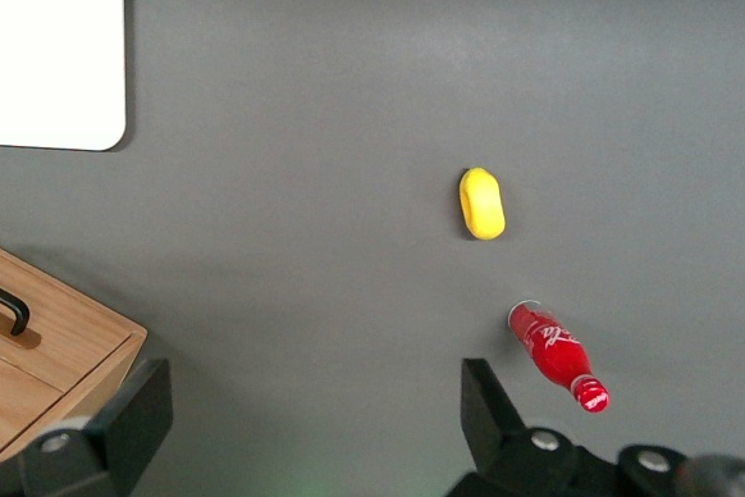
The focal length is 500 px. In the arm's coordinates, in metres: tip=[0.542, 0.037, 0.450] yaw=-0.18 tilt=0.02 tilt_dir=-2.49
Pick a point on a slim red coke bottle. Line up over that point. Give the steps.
Slim red coke bottle: pixel (558, 355)
Going straight down, the gripper lands at: (340, 188)
Gap right in the image ~ 0.223 m
Gap up in the image ~ -0.162 m
Image right, in the arm's axes = (cos(yaw), sin(yaw)) = (cos(-0.18), sin(-0.18)) = (0.984, -0.179)
Image up, in the arm's axes = (-sin(yaw), cos(yaw)) = (0.179, 0.984)
Move = gap right * image right + gap up * image up = 0.223 * (0.984, -0.179) + (-0.162) * (0.179, 0.984) = (0.190, -0.199) m
Target = tip + move = (0.542, 0.037) + (0.190, -0.199) = (0.732, -0.162) m
Distance to move = sqrt(0.190**2 + (-0.199)**2) = 0.275 m
Lined up before moving (within 0.02 m)? 0.275 >= 0.02, so no
